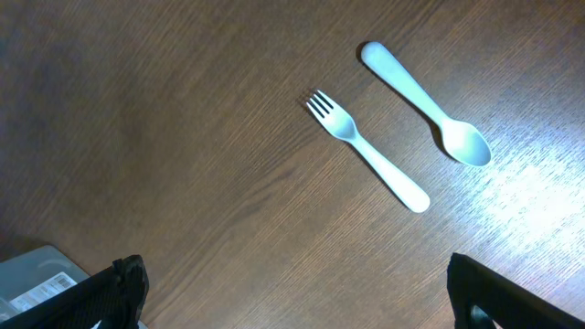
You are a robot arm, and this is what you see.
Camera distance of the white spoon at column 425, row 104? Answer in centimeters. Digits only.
28.0
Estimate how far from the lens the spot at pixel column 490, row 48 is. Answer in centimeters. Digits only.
27.5
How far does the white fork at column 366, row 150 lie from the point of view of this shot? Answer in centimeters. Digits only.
29.2
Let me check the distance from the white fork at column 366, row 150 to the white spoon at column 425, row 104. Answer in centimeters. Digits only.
6.9
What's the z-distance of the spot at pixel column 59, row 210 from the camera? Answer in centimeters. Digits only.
33.7
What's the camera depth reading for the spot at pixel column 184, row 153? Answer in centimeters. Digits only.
31.5
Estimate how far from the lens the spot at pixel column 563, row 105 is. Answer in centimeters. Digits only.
27.8
